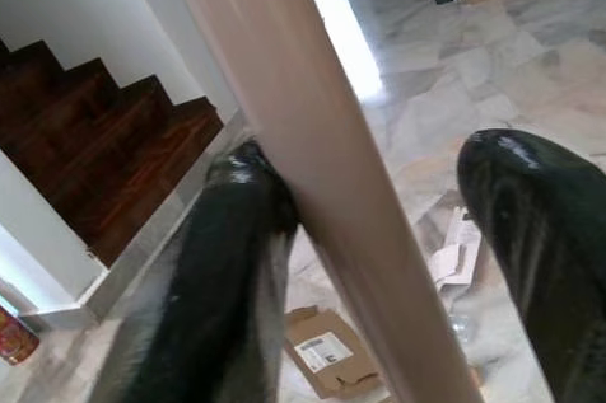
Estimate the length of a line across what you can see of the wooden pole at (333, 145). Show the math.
True span ≈ 1.7 cm
Edge pixels: (281, 172), (368, 128)
Span in pixels = √((368 − 281)² + (172 − 128)²) = 97 px
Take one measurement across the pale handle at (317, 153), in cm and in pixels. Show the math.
True span ≈ 1.7 cm
Edge pixels: (281, 172), (368, 128)
Span in pixels = √((368 − 281)² + (172 − 128)²) = 97 px
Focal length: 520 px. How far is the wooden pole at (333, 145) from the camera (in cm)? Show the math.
Depth = focal length × true span ÷ span in pixels = 520 × 1.7 ÷ 97 = 9.1 cm
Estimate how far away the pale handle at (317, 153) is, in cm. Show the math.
Depth = focal length × true span ÷ span in pixels = 520 × 1.7 ÷ 97 = 9.1 cm
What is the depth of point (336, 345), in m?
1.064
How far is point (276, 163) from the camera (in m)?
0.090
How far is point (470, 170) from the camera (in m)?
0.102
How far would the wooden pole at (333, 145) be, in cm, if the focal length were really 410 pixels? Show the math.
Depth = focal length × true span ÷ span in pixels = 410 × 1.7 ÷ 97 = 7.2 cm
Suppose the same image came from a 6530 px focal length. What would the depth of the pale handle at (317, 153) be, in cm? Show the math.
Depth = focal length × true span ÷ span in pixels = 6530 × 1.7 ÷ 97 = 114.4 cm
